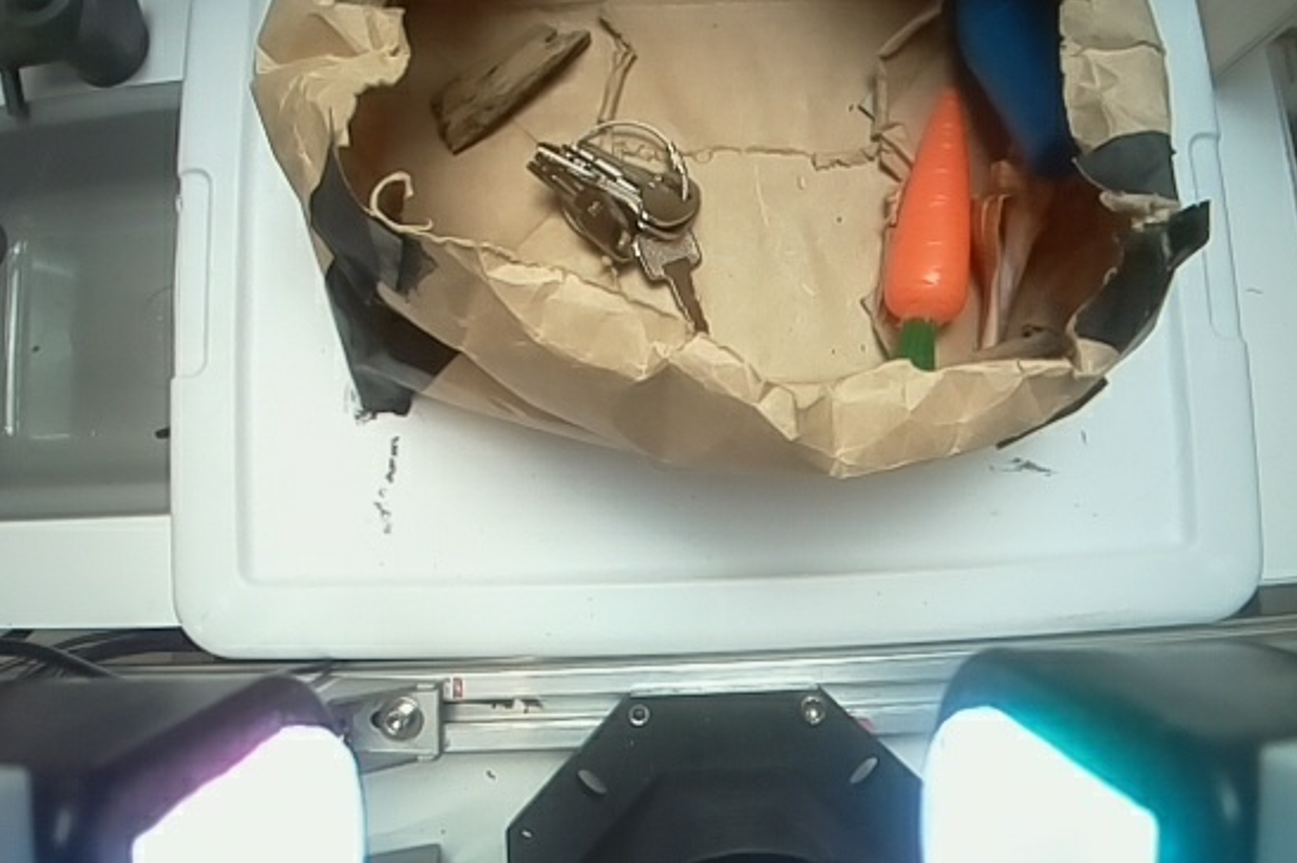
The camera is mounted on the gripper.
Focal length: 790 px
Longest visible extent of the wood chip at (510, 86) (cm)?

6.8 cm

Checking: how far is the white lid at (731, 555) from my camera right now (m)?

0.287 m

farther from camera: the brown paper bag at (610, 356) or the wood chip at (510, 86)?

the wood chip

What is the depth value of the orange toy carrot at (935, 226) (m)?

0.274 m

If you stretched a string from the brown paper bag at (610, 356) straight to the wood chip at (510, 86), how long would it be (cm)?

16.8 cm

